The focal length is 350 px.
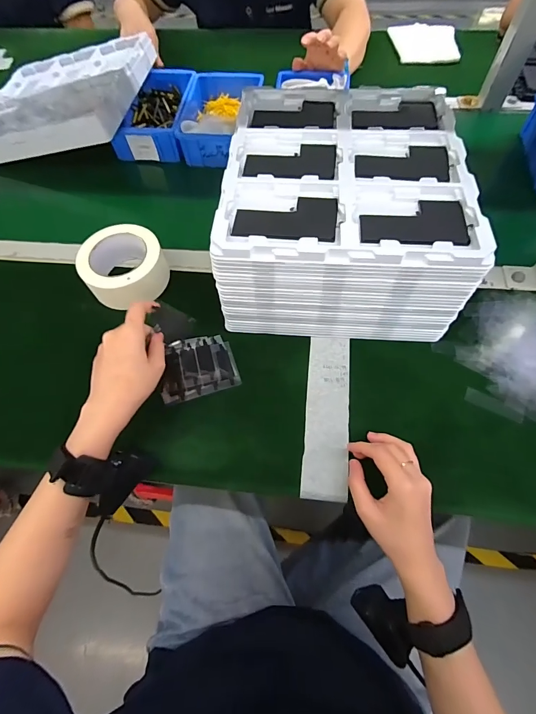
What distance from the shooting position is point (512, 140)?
662 millimetres

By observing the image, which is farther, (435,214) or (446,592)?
(435,214)

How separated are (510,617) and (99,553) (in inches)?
44.62

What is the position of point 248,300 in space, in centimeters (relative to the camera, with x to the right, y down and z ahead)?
(-2.3, -6.5, 40.9)

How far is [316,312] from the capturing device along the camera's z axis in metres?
0.41

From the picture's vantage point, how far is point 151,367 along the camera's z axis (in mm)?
367

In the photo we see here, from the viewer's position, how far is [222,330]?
470 mm

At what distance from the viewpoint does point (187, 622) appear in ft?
1.53

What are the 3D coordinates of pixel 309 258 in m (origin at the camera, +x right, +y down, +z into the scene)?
(0.041, -0.097, 0.347)

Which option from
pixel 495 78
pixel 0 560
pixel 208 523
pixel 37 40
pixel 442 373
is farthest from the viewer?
pixel 37 40

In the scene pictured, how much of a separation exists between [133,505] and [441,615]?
90.5 cm

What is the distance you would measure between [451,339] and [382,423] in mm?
153

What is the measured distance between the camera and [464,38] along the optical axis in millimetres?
764

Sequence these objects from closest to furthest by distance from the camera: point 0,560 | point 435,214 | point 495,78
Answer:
point 0,560 → point 435,214 → point 495,78

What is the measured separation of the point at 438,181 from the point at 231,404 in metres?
0.34

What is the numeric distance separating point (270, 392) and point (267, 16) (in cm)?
97.6

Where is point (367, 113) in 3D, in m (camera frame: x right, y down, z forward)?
(0.131, -0.323, 0.467)

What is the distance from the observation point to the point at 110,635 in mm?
1011

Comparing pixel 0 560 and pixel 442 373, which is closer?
pixel 0 560

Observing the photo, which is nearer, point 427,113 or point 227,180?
point 227,180

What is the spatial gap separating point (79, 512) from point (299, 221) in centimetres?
35.6

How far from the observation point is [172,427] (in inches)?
15.86

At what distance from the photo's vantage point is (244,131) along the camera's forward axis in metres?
0.44
